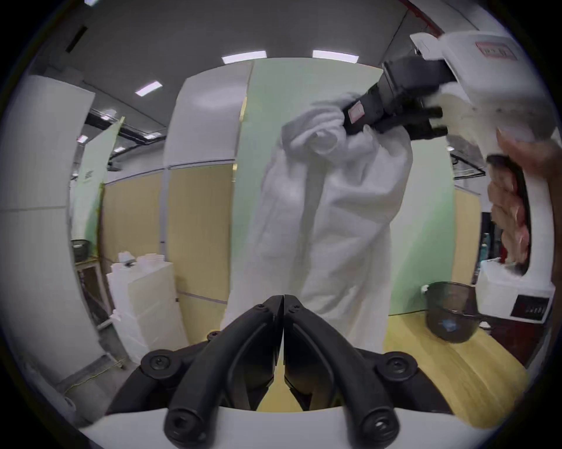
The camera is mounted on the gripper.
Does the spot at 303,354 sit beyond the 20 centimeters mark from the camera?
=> no
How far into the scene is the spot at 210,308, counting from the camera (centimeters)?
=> The distance from the camera to the spot at 210,308 comes out to 71.1 centimeters.
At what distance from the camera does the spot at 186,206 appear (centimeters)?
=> The spot at 186,206 sits 70.5 centimeters from the camera.
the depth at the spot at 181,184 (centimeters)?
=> Relative to the camera, the spot at 181,184 sits at a depth of 70.6 centimeters.
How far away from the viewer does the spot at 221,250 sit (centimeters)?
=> Looking through the camera, the spot at 221,250 is about 68.7 centimeters away.
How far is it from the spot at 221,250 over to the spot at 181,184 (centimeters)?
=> The spot at 221,250 and the spot at 181,184 are 38.1 centimeters apart.
